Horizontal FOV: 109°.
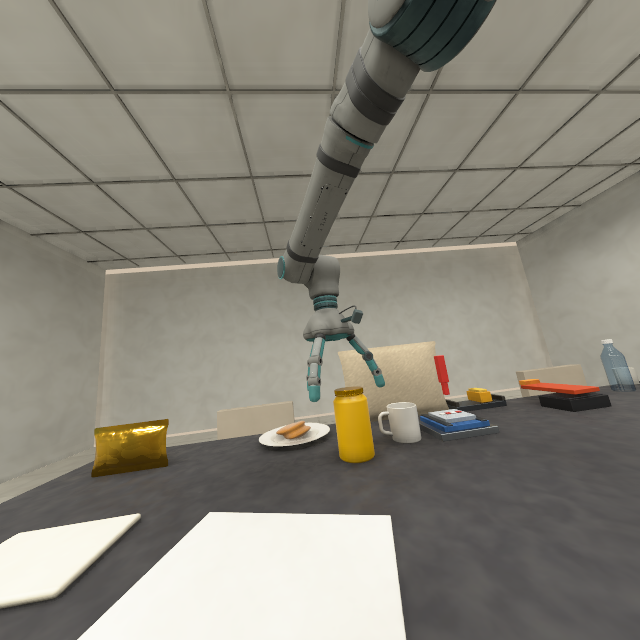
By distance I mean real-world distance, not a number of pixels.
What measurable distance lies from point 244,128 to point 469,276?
5.458m

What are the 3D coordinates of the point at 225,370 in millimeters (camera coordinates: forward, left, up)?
(4619, 1923, -1028)

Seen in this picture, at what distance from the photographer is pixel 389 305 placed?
5.153 metres

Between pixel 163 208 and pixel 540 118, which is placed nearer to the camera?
pixel 540 118

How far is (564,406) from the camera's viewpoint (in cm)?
80.2

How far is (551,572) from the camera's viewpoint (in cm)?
25.7

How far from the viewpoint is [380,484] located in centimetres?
47.2

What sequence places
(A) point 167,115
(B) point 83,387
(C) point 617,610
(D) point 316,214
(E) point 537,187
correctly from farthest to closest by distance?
1. (B) point 83,387
2. (E) point 537,187
3. (A) point 167,115
4. (D) point 316,214
5. (C) point 617,610

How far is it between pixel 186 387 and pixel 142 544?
4.849 metres

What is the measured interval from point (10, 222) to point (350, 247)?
518.6 centimetres

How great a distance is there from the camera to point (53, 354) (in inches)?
138.07

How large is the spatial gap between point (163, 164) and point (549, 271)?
23.101 ft

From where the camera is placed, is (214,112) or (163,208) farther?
(163,208)

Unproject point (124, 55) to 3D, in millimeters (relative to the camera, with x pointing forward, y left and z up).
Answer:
(1649, 1421, 1922)

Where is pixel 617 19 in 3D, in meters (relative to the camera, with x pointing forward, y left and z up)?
(1.756, -2.301, 2.325)

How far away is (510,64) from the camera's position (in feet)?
6.443

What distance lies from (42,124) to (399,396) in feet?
11.899

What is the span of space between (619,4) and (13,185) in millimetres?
5767

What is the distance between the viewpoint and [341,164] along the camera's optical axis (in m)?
0.345

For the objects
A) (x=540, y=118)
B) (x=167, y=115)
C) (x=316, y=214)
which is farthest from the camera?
(x=540, y=118)

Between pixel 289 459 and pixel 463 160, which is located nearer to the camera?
pixel 289 459

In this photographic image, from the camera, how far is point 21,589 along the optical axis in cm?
30.0

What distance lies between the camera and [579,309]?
4383 mm
